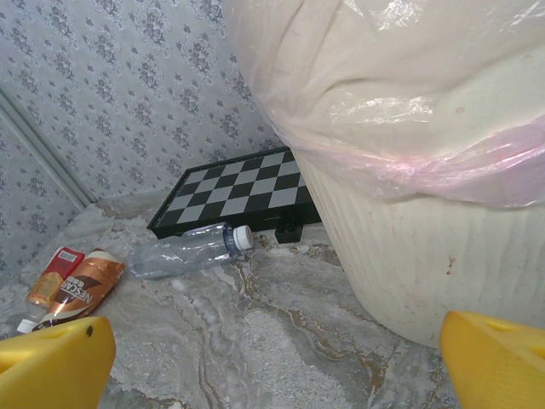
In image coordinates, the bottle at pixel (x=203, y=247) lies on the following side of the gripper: left.
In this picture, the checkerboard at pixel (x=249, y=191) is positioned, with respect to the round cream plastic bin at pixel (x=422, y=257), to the left.
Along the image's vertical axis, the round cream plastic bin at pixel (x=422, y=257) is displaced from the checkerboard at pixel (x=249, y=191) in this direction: down.
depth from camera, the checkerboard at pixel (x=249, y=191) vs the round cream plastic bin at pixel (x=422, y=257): farther
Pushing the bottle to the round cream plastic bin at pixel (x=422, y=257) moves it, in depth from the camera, closer
